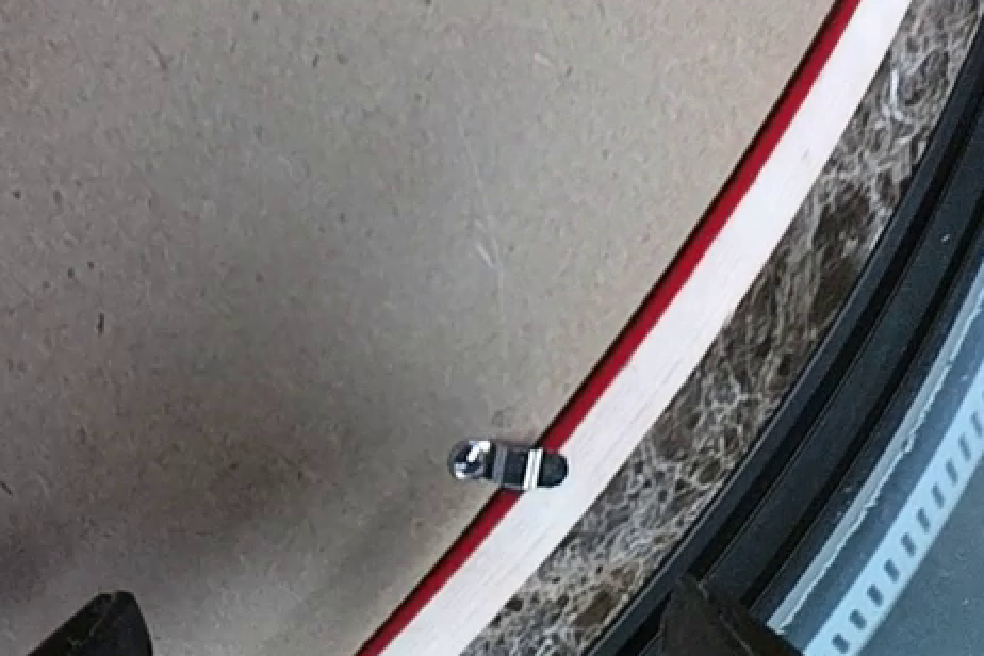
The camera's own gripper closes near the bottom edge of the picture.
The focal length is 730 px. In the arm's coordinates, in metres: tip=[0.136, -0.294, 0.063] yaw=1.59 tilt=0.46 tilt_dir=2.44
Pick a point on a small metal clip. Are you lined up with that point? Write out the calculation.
Small metal clip: pixel (516, 467)
Going straight down, the gripper lands at: (340, 521)
Error right in the image ~ 0.034 m
Error up in the image ~ 0.007 m
Image right, in the arm's axes = (cos(yaw), sin(yaw)) = (cos(1.59), sin(1.59)) = (-0.019, 1.000)
Image up, in the arm's axes = (-sin(yaw), cos(yaw)) = (-1.000, -0.019)
Move = error right * image right + error up * image up = 0.034 * (-0.019, 1.000) + 0.007 * (-1.000, -0.019) = (-0.008, 0.034) m
Target = tip + move = (0.136, -0.294) + (-0.008, 0.034) = (0.128, -0.260) m
Distance to move = sqrt((-0.008)**2 + 0.034**2) = 0.035 m
Lined up (within 0.02 m)? 0.035 >= 0.02, so no
